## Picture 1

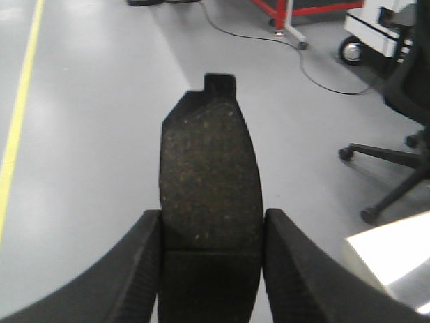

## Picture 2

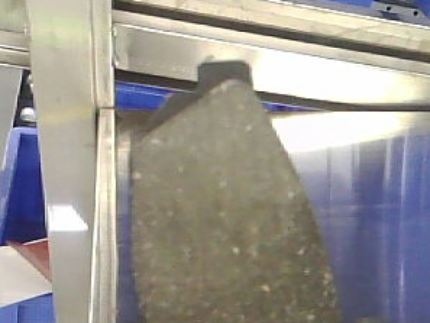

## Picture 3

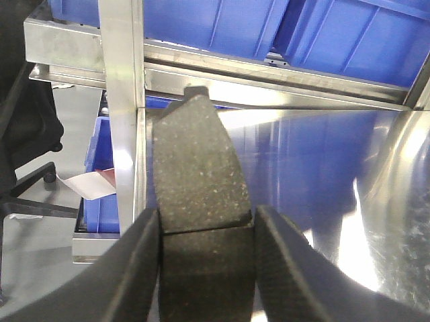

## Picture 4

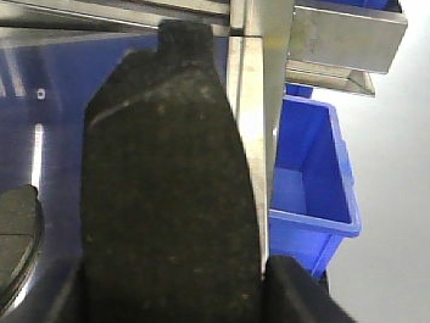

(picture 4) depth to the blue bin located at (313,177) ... 1.4 meters.
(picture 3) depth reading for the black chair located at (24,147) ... 1.0 meters.
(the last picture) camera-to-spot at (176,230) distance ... 0.1 meters.
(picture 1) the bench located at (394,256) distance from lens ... 0.4 meters.
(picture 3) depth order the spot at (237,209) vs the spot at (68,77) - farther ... The spot at (68,77).
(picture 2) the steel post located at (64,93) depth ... 0.6 meters.
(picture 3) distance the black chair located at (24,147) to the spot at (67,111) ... 1.1 meters.
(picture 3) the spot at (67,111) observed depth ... 2.0 meters.
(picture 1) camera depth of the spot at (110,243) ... 1.3 meters.
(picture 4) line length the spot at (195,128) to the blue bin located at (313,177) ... 1.3 meters.
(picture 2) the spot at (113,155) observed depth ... 0.5 meters.
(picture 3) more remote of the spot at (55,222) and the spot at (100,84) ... The spot at (55,222).
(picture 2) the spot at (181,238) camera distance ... 0.1 meters.
